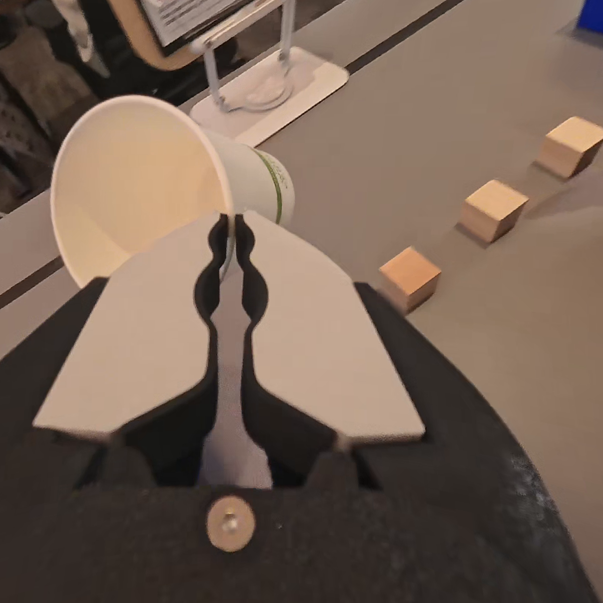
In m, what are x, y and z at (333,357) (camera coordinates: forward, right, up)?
(0.080, 0.005, -0.010)

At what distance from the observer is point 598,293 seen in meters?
0.42

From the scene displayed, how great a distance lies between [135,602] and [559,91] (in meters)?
0.67

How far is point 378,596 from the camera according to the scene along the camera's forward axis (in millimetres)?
51

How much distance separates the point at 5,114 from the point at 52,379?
1800 millimetres

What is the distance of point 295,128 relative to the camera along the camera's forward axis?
0.57 m

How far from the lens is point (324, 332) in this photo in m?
0.09

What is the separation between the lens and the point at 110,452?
6.0 cm

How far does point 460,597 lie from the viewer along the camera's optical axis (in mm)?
52

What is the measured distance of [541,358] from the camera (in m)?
0.40

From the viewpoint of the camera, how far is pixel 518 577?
55 millimetres

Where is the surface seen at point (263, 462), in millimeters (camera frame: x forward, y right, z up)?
(383, -39, -139)

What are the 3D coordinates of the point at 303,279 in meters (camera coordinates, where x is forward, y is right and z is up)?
(0.097, -0.001, 0.006)

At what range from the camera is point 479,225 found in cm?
44.7
